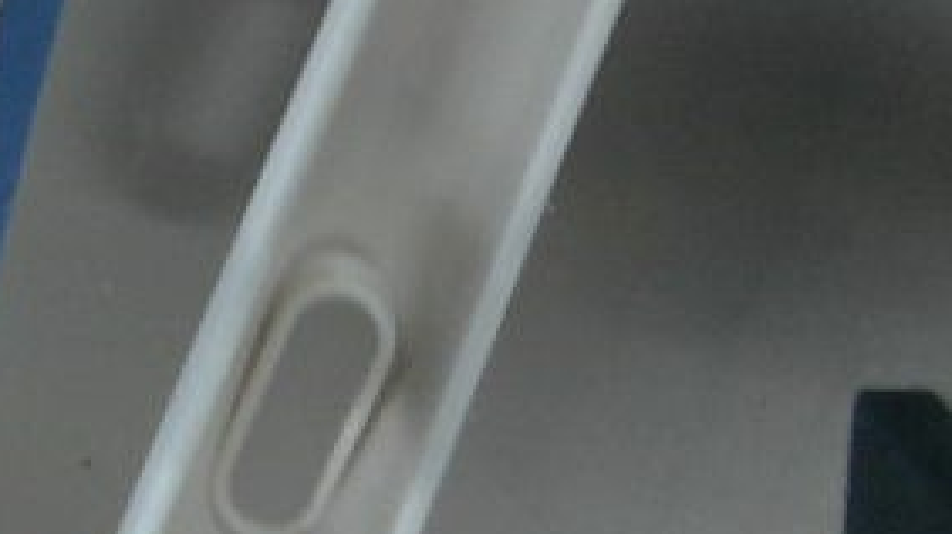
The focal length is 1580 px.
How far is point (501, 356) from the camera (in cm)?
26.4
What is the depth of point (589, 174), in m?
0.257
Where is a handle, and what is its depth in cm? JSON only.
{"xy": [271, 468], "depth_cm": 26.9}
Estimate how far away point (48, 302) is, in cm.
26.5
